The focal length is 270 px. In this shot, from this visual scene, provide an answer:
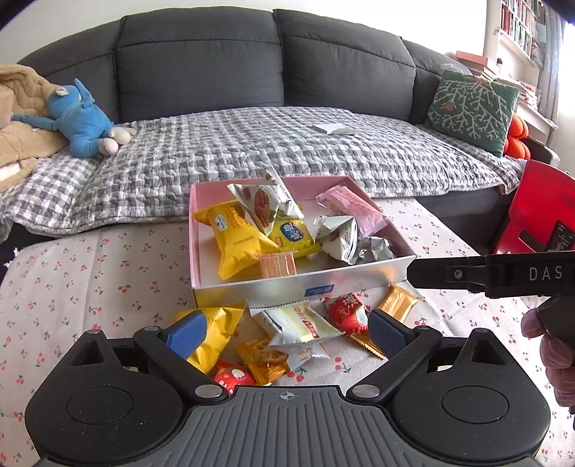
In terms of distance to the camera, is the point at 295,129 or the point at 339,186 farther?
the point at 295,129

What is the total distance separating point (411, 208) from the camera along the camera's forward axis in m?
0.475

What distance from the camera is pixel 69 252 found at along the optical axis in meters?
0.306

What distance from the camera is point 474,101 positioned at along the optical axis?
778 millimetres

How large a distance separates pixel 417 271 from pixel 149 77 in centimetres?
88.1

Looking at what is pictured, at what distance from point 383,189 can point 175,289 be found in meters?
0.396

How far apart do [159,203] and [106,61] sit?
70.1cm

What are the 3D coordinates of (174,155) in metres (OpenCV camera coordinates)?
(-0.203, -0.166, 0.429)

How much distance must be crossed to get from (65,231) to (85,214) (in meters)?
0.045

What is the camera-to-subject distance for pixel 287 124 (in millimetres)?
607

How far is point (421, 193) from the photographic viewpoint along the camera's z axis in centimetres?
50.7

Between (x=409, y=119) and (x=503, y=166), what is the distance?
1.543 feet

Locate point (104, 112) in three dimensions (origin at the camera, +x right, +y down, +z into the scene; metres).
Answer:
(-0.580, -0.431, 0.620)

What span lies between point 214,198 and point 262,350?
24.9 centimetres

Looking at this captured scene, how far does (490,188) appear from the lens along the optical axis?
0.609m

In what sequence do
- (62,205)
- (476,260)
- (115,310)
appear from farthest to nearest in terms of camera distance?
(62,205)
(115,310)
(476,260)

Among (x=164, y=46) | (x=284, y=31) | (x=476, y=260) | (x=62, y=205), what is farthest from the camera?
(x=284, y=31)

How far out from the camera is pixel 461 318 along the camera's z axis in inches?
10.74

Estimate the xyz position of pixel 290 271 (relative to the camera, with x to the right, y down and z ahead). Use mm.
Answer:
(3, 24, 279)

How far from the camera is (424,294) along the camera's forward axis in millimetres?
302

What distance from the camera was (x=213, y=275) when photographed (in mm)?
297

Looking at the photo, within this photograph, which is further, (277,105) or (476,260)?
(277,105)
